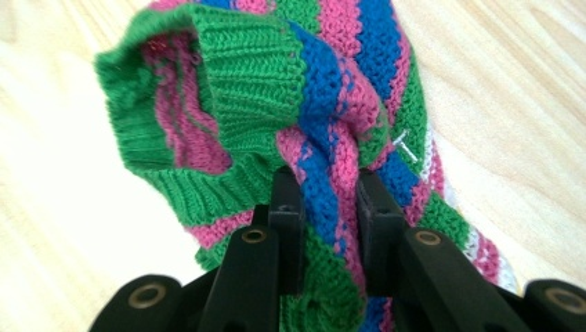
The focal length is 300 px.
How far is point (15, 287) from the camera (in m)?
0.130
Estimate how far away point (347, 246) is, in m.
0.078
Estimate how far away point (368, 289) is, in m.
0.077
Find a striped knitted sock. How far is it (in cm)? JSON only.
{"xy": [246, 93], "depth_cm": 8.1}
